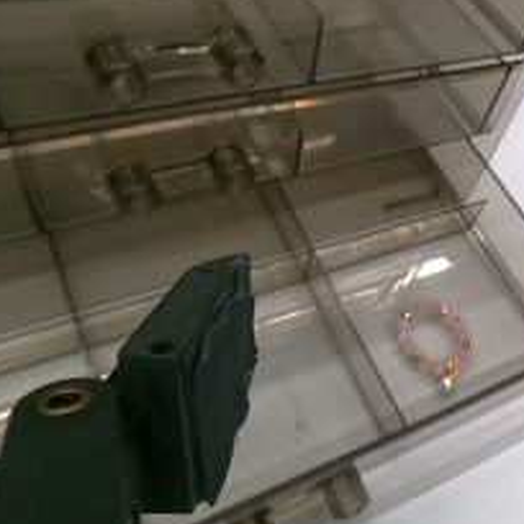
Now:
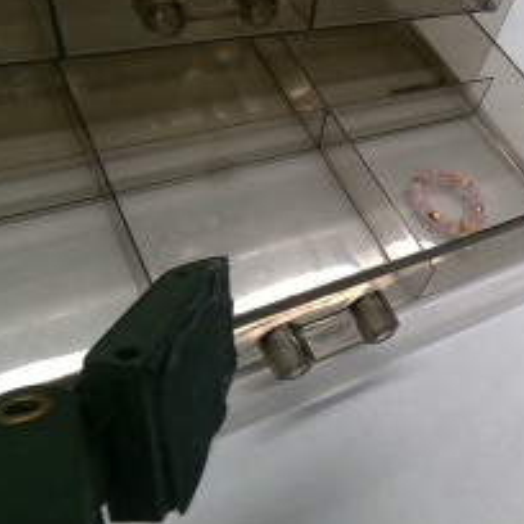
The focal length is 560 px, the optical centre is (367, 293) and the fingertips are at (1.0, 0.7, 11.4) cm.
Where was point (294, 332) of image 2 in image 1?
[262, 523]
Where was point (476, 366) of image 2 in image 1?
out of view
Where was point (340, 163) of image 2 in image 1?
[325, 296]
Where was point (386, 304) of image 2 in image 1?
[359, 481]
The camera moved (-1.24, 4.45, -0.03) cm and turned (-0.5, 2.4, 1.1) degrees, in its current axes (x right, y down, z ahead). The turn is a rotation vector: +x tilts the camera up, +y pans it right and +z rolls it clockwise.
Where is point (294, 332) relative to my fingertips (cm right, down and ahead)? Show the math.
Same point in image 1: (262, 523)
Lens distortion: small
With the camera's turn undone = (262, 523) rotated by (0.5, -2.4, -1.1) degrees = (242, 521)
Shift in y = 521 - 332 = 189 px
Pixels from centre = 521 - 293 = 228 px
Depth = (focal length * move down - pixels from centre * move ahead) / shift = (560 * 4.45 - 228 * (-0.03)) / 189 = (2492 - (-6.84)) / 189 = 2498.84 / 189 = 13.2 cm
Right of the camera = (x - centre x) * depth / focal length = (294 - 367) * 13.2 / 560 = -1.7 cm
Down from the camera = (y - centre y) * depth / focal length = (332 - 293) * 13.2 / 560 = 0.9 cm
Offset = (right, down, depth) - fingertips = (-1.7, 0.9, 13.2) - (1.0, 0.7, 11.4) = (-2.7, 0.2, 1.8) cm
Between the fingers? no
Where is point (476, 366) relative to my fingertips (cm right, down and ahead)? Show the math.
Same point in image 1: out of view, so can't triangulate
Depth by eye ~ 16.4 cm
Right of the camera = (x - centre x) * depth / focal length = (476 - 367) * 16.4 / 560 = 3.2 cm
Down from the camera = (y - centre y) * depth / focal length = (366 - 293) * 16.4 / 560 = 2.1 cm
Offset = (right, down, depth) - fingertips = (3.2, 2.1, 16.4) - (1.0, 0.7, 11.4) = (2.2, 1.4, 5.0) cm
Between the fingers? no
